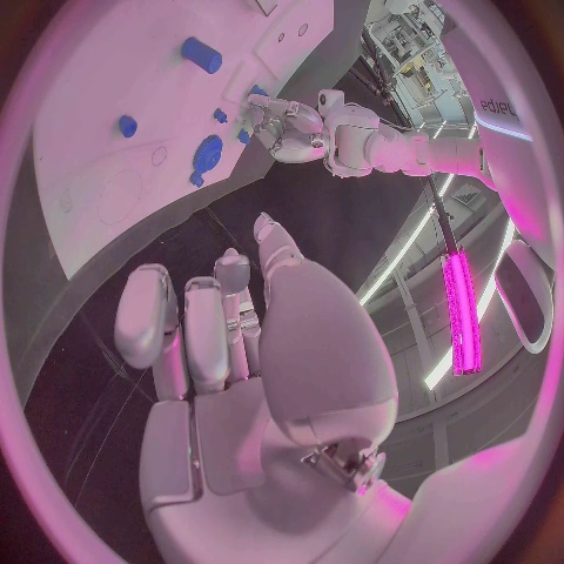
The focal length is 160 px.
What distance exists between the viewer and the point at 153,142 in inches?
4.61

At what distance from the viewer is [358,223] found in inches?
46.40

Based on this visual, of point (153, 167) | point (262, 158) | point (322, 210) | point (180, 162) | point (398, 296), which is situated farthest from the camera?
point (398, 296)

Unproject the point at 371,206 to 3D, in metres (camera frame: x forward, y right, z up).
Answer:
(1.133, 0.797, 0.507)

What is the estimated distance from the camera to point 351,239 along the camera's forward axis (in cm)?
121.9

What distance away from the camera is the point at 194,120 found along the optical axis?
151 millimetres

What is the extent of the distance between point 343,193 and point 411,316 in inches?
79.92

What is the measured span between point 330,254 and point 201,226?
0.973 meters

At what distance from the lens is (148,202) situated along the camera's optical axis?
179 millimetres

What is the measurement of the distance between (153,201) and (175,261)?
545 mm

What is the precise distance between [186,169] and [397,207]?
1.606 m

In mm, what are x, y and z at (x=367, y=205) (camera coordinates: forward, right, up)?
(1130, 748, 508)

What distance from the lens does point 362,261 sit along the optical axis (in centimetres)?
128.2

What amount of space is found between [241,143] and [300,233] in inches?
35.33

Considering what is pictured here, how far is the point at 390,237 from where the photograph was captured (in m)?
1.205

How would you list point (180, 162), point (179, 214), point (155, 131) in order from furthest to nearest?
point (179, 214) > point (180, 162) > point (155, 131)

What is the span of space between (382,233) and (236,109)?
56.14 inches

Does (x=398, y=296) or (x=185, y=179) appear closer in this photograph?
(x=185, y=179)

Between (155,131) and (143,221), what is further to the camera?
(143,221)

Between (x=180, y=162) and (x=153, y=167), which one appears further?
(x=180, y=162)

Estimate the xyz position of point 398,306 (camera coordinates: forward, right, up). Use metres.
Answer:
(2.408, 2.257, -0.361)

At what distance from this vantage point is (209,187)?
0.346m

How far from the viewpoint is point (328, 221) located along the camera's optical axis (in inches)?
45.91
